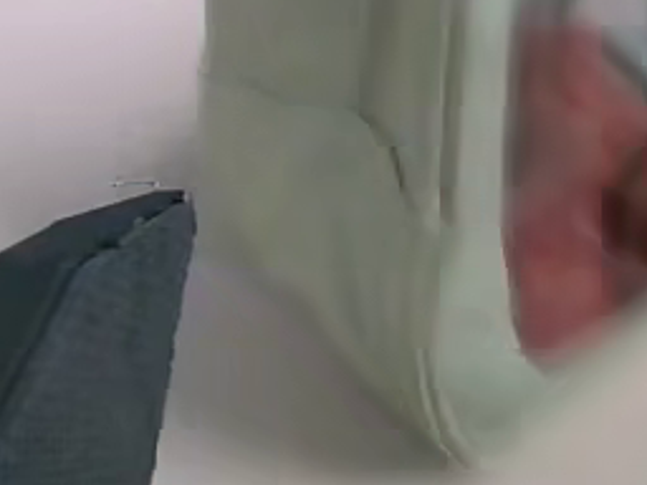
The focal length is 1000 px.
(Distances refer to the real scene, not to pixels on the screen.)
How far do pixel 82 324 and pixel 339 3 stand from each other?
0.444 ft

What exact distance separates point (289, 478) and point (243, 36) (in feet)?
0.330

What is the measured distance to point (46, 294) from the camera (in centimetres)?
7.6

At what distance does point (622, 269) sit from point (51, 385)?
0.578ft

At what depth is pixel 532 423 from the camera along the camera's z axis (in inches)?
9.45

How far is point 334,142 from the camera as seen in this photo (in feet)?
0.701

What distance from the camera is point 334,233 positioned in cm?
22.3

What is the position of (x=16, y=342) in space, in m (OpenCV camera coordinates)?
(-0.021, 0.007, 0.071)

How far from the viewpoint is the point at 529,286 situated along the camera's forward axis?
210mm

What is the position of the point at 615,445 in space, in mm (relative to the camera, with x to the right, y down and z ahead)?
(70, 49, 238)

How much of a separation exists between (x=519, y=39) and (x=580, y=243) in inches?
2.23

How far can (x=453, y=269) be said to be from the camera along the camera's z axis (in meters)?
0.196

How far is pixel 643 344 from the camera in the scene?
0.872 feet

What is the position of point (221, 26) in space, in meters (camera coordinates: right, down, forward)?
(-0.024, -0.051, 0.235)

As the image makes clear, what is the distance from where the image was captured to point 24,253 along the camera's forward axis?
83mm

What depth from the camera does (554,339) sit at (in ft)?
0.731
